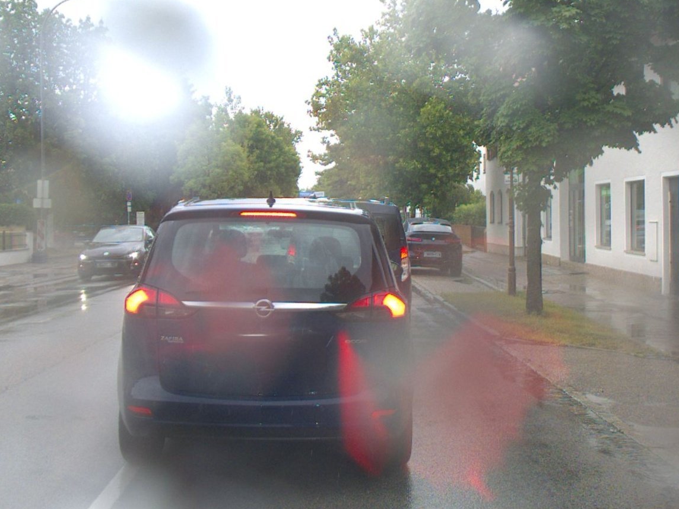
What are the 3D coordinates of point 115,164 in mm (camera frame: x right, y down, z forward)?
(-10758, -4114, 46004)

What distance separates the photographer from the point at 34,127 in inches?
1620

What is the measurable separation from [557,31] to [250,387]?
29.3 ft

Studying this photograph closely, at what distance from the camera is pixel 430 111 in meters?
38.0

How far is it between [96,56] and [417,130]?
15.0m

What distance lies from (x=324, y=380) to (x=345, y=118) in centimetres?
3526

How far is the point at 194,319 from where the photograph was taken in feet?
17.2

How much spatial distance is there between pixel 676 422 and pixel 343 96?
36652mm

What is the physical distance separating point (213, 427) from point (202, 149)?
182 ft

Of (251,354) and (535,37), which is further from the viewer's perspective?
(535,37)

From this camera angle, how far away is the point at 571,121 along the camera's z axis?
13676 mm

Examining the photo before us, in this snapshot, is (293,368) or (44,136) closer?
(293,368)

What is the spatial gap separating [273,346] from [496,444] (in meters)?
16.2

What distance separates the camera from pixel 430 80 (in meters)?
39.2

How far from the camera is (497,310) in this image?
610 inches

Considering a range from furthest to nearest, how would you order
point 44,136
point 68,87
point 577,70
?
point 68,87 → point 44,136 → point 577,70

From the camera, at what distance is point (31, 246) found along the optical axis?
117 feet

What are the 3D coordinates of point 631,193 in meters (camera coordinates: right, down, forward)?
(7.02, -1.40, 22.88)

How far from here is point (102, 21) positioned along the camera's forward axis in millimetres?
43911

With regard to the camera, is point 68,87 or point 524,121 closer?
point 524,121

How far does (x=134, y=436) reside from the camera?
5.25 metres

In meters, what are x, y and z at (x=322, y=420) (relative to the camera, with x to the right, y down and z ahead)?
(-0.09, 0.86, 5.24)

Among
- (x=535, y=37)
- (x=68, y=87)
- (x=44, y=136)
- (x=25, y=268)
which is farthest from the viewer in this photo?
(x=68, y=87)
